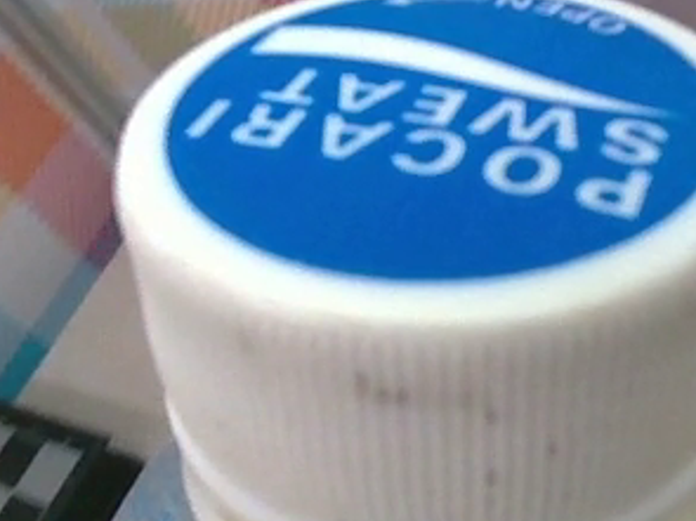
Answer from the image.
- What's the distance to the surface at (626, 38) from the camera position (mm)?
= 67
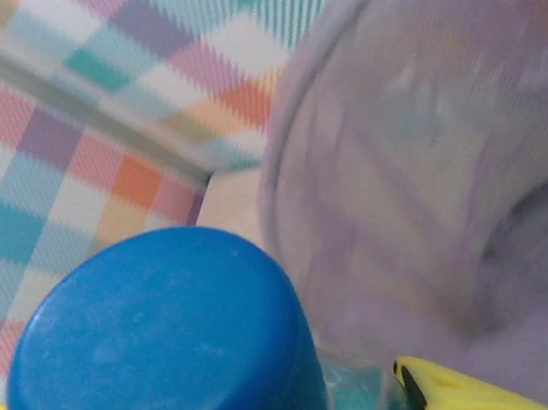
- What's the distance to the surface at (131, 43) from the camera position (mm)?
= 578
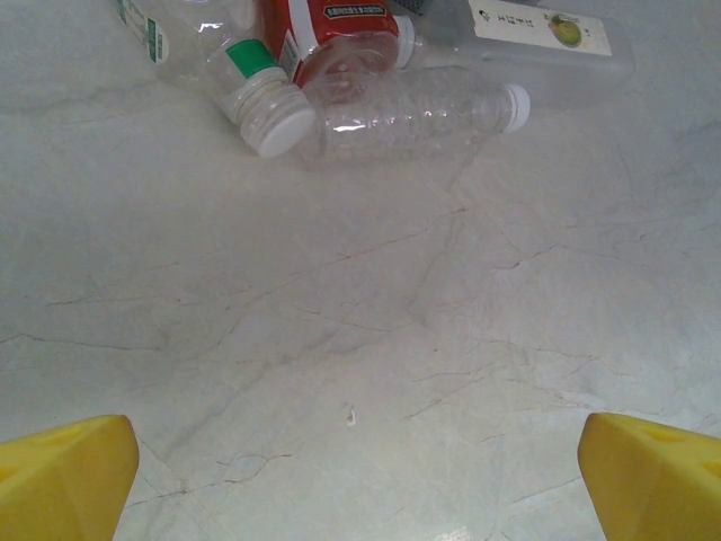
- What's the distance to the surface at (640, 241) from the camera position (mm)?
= 362
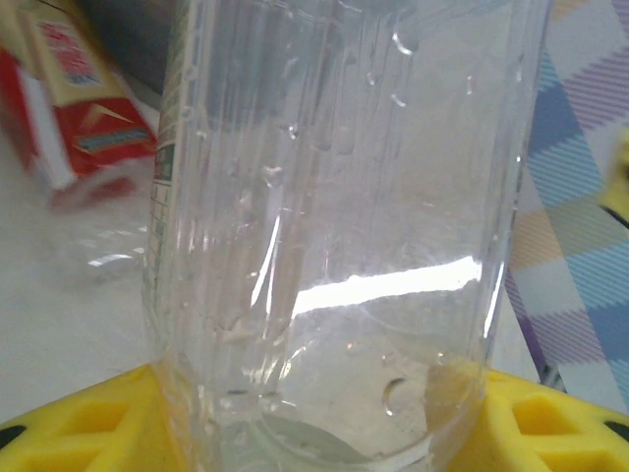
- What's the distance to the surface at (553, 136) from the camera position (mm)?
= 608
